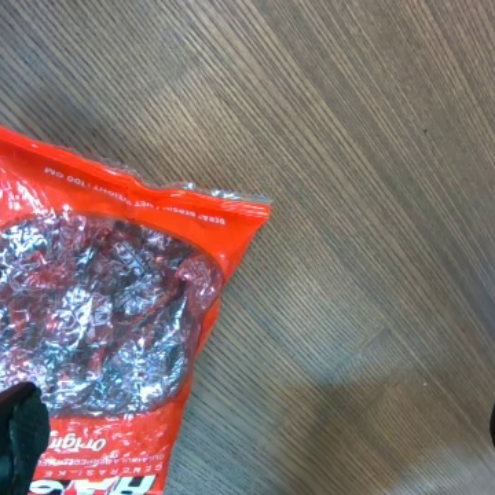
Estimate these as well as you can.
What offset, measured in the gripper's frame, separates the fingertips from the red candy bag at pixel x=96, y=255? Tell me briefly.

6.0cm to the left, 0.2cm up and 6.7cm forward from the fingertips.

